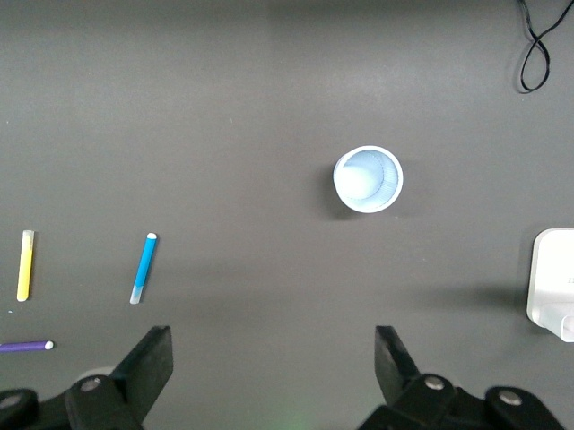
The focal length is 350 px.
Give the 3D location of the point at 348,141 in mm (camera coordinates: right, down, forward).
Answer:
(94, -119, 550)

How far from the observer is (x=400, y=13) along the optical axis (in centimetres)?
51.5

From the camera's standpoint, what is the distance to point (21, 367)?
2.125 feet

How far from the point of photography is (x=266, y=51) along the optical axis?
0.533m

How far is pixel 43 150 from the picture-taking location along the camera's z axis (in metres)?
0.575

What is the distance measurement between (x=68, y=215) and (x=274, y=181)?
362mm

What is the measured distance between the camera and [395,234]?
57.2 cm

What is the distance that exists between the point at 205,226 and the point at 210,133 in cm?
15.4

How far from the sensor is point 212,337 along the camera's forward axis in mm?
619

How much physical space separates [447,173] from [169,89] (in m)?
0.463

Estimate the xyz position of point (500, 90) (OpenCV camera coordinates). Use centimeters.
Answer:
(32.4, -19.4, 52.7)

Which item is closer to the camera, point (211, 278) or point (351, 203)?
point (351, 203)

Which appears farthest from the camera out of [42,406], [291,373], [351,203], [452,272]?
[291,373]

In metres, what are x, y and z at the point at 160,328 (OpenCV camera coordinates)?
(-0.054, 0.047, 0.144)

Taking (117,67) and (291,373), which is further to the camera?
(291,373)

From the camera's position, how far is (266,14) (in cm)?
52.4

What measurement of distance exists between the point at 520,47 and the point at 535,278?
36.2cm

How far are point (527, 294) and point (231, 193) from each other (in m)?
0.524

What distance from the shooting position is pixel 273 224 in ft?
1.898

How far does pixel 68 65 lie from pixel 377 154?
505 mm

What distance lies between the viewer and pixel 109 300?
616mm

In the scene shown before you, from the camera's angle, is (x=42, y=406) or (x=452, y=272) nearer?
(x=42, y=406)

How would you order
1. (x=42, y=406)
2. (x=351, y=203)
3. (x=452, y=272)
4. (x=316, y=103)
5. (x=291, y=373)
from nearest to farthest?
(x=42, y=406)
(x=351, y=203)
(x=316, y=103)
(x=452, y=272)
(x=291, y=373)
